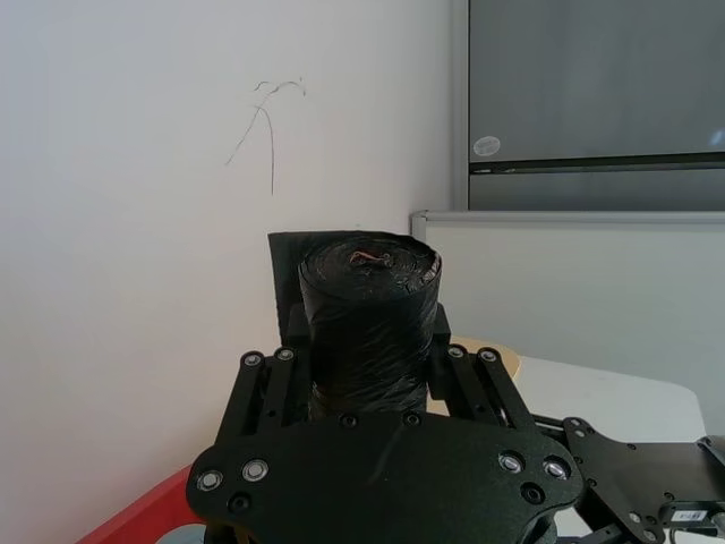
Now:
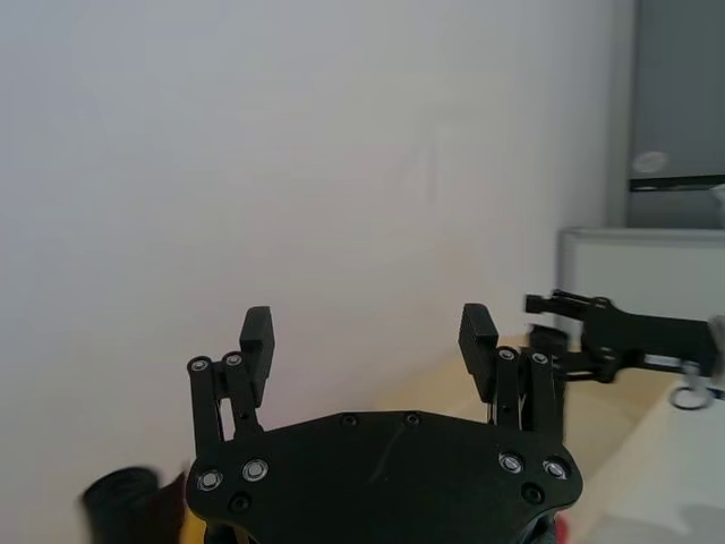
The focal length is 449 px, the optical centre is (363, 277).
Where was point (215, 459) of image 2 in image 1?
on the gripper
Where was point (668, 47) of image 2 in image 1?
[497, 37]
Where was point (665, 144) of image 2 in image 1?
[498, 130]
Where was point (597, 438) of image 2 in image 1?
hidden
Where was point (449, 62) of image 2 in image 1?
[281, 28]
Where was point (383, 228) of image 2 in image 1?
[212, 223]
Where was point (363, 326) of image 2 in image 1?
[194, 342]
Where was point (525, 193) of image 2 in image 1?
[373, 177]
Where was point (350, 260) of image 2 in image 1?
[170, 264]
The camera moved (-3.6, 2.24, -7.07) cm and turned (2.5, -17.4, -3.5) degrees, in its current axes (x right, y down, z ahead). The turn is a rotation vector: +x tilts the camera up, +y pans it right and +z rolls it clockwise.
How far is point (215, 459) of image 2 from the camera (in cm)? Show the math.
Same point in image 1: it moves with the camera, so can't triangulate
Estimated depth: about 10.2 cm
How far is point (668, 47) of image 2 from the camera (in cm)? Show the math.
Same point in image 1: (497, 37)
Lens distortion: small
Without the rotation = (497, 37) rotated by (-2.5, 17.4, 3.5) degrees = (677, 40)
Parallax in x = 677 - 668 = 9 px, too small to triangulate
Estimated depth: about 104.0 cm
